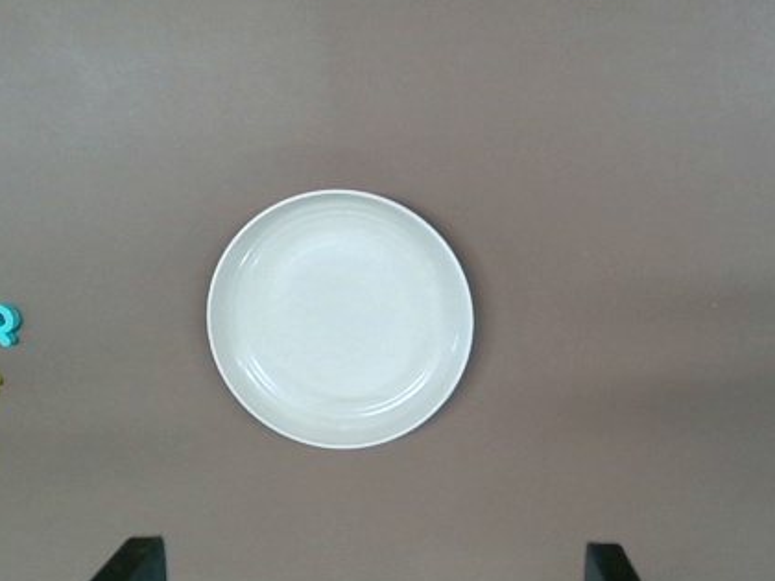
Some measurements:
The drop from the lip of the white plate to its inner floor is 1.6 centimeters.
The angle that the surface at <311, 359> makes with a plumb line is 88 deg.
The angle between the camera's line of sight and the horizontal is 78 deg.
